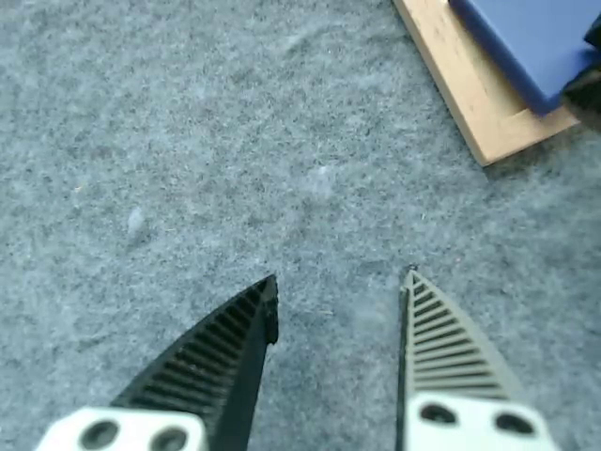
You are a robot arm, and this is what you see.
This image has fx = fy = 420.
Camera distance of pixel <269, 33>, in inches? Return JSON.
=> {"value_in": 5.6}
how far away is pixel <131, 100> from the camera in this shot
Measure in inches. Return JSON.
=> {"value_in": 5.9}
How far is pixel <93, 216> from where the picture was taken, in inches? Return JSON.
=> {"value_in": 5.9}
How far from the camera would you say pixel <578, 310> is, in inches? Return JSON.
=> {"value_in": 4.8}
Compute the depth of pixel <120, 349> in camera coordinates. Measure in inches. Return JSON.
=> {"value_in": 5.7}
